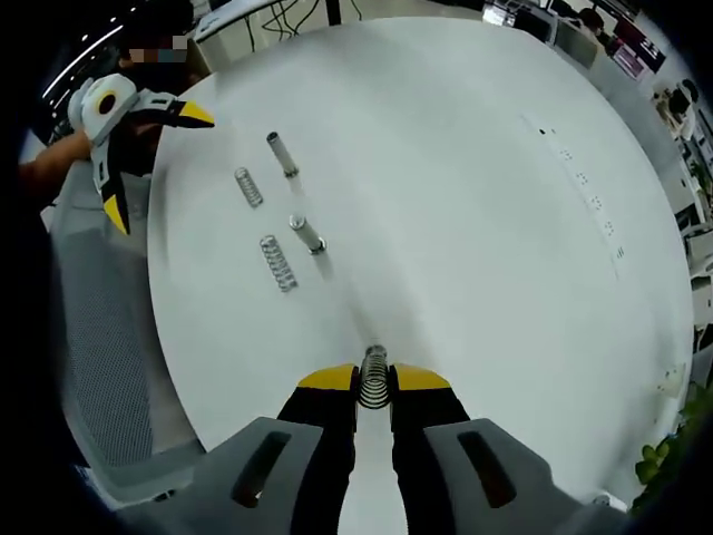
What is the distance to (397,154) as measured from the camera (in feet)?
0.74

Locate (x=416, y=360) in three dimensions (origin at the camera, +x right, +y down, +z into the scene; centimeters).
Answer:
(4.0, 7.8, 17.7)

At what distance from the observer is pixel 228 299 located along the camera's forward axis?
19.5cm

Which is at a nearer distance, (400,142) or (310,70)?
(400,142)

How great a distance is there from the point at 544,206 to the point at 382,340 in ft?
0.75

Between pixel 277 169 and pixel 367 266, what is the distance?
0.14 metres

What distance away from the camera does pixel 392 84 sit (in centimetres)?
25.9

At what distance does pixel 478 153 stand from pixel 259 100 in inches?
12.24

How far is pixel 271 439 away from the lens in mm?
49

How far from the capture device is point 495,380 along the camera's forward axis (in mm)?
168

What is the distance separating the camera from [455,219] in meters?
0.21

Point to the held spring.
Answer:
(374, 363)

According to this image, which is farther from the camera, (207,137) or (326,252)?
(207,137)

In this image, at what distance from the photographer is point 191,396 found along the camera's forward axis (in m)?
0.17

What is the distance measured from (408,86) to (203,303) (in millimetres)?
367

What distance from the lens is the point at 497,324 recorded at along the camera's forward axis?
0.593 feet

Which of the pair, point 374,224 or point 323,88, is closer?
point 374,224

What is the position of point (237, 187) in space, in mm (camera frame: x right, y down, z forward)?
(-141, -84, 224)
